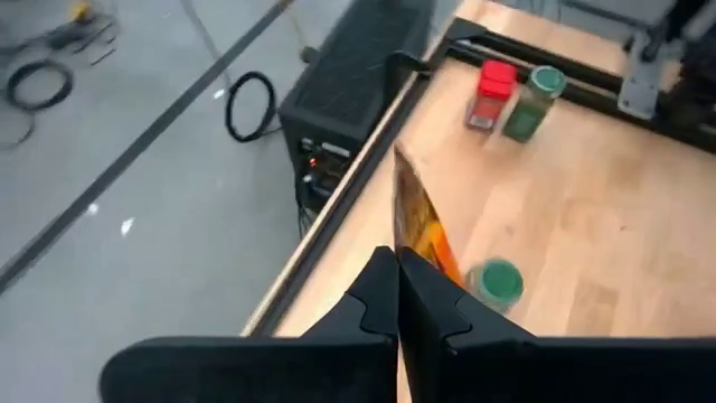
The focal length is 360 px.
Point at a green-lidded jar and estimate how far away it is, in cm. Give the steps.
Location: (543, 88)
Endpoints: (516, 139), (554, 67)
Size in the image = sqrt((554 - 516)^2 + (139 - 67)^2) = 81 px
Physical size: about 10.8 cm
Distance = focal length * physical size / size in the image = 360 * 10.8 / 81 = 48.0 cm
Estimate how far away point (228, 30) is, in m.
1.858
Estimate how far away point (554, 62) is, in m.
0.602
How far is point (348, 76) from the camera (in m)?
0.958
